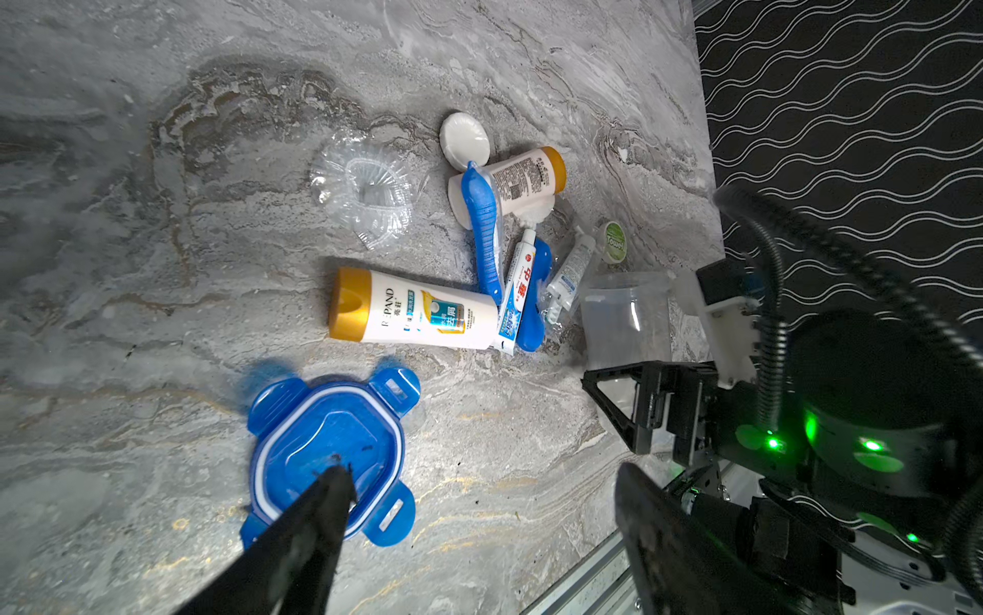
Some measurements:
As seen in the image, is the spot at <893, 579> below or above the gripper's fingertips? Below.
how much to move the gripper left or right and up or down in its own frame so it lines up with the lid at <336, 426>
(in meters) Left 0.09 m / down 0.08 m.
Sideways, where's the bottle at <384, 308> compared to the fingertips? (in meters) Left 0.06 m.
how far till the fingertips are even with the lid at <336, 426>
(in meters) 0.09 m.
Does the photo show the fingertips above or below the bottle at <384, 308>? Below.
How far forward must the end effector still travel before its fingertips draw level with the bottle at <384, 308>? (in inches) 5 in.
